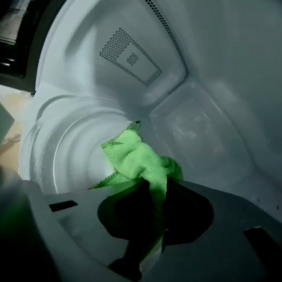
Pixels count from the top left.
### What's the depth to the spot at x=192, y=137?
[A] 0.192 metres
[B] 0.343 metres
[A] 0.192 metres

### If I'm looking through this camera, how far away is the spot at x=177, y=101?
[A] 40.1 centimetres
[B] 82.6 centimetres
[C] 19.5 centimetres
[C] 19.5 centimetres

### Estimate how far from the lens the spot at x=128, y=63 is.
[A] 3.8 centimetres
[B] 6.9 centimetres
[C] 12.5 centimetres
[C] 12.5 centimetres

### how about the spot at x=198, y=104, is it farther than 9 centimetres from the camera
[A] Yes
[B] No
[A] Yes

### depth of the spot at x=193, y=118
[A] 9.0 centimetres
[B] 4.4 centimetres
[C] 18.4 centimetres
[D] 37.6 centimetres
[C] 18.4 centimetres

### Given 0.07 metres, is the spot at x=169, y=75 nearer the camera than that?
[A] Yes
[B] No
[B] No

